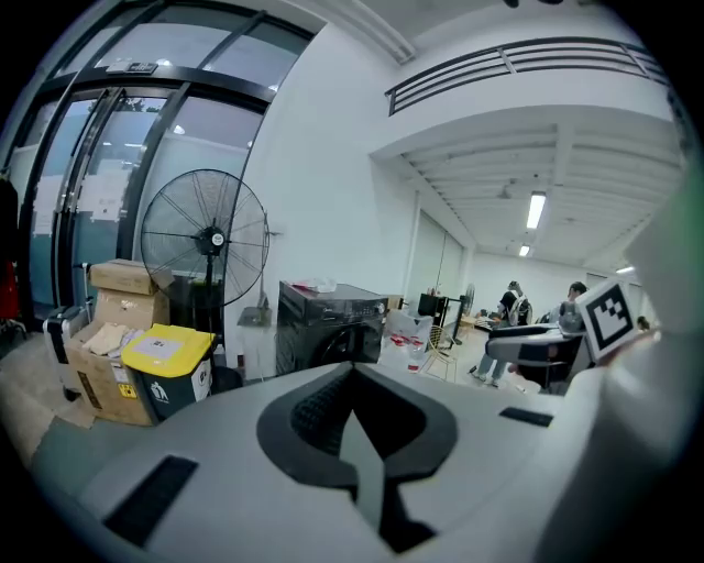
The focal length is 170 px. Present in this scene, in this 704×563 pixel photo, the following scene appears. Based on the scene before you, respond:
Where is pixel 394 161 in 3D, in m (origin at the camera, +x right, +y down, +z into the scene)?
(0.570, -1.594, 1.919)

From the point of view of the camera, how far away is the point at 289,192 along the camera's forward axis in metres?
1.286

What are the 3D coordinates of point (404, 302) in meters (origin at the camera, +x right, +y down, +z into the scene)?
(0.802, 0.358, 2.465)

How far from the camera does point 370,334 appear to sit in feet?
3.400

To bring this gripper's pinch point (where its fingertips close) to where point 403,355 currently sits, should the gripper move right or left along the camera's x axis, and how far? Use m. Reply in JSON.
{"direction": "right", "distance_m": 0.469}

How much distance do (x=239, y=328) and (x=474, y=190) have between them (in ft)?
12.115

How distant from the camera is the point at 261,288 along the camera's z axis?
1240 mm

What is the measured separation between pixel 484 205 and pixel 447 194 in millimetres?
827

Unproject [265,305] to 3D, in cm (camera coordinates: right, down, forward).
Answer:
(-68.9, 20.5, 123.6)

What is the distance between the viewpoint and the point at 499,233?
366.9 centimetres

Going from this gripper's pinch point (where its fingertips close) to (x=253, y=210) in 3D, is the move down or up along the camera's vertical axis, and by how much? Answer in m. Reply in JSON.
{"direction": "up", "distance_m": 0.572}

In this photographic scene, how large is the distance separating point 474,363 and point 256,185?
3970 millimetres

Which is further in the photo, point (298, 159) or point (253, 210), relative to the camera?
point (298, 159)

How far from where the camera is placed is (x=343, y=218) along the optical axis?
5.535ft

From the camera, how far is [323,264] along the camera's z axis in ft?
5.352

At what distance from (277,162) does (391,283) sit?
2.011 meters

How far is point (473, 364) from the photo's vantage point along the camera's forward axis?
2385 mm

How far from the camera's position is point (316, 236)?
1.526 meters

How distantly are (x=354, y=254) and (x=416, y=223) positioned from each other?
4.504 feet

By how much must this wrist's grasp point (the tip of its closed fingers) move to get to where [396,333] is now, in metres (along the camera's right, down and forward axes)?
(0.591, 0.674, 2.018)

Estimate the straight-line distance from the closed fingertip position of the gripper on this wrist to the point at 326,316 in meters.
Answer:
0.722

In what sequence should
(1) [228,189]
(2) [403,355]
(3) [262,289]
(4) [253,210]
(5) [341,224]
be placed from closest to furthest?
(1) [228,189], (4) [253,210], (3) [262,289], (2) [403,355], (5) [341,224]

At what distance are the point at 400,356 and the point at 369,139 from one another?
2487 mm

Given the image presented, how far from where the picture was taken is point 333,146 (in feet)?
4.727

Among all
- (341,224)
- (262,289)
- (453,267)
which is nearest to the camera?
(262,289)

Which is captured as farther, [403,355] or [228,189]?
[403,355]

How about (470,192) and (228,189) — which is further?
(470,192)
